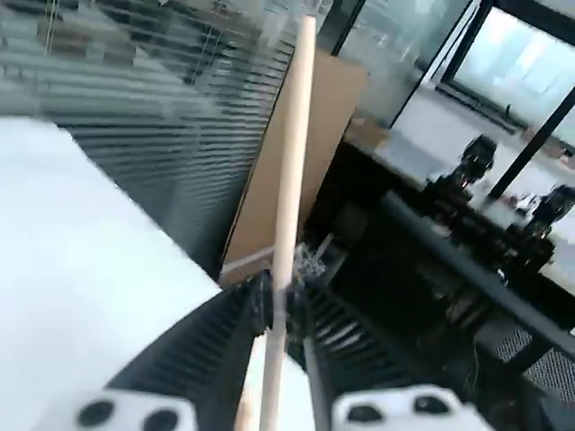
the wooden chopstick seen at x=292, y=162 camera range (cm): 13.6
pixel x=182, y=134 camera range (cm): 97.1
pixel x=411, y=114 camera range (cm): 212.9
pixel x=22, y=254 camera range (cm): 43.4
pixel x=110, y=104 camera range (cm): 77.4
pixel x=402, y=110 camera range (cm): 214.2
